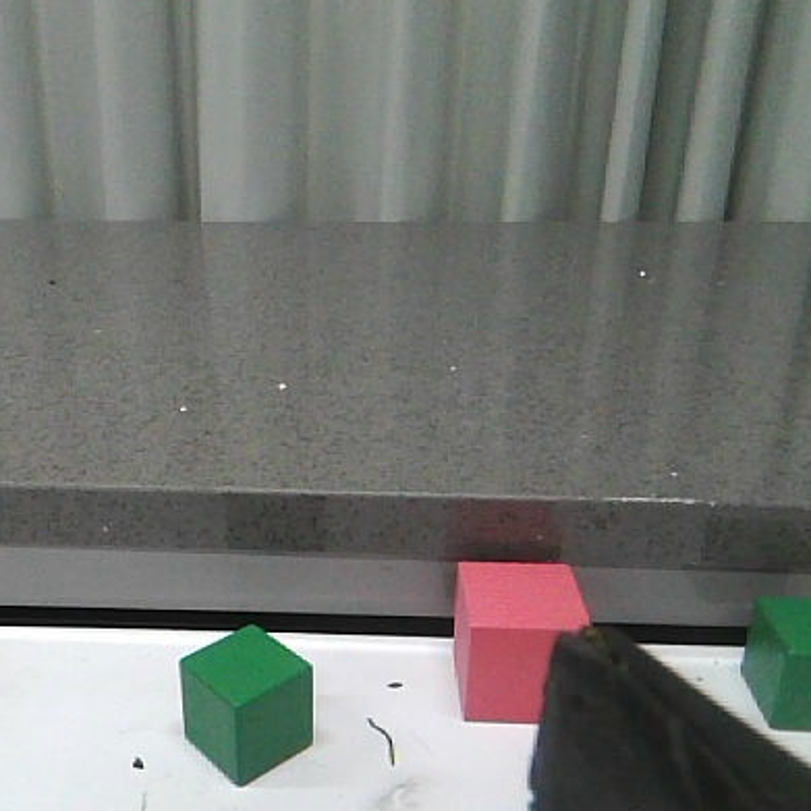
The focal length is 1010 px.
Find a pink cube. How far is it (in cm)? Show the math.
Pixel: (515, 604)
Edge pixels: (521, 563), (521, 720)
Size in pixels = 720 - 563 = 157 px
Physical size: about 8.2 cm
Depth = focal length * physical size / size in pixels = 1010 * 8.2 / 157 = 52.8 cm
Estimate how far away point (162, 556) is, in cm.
59.0
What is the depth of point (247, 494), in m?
0.565
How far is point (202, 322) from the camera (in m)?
0.828
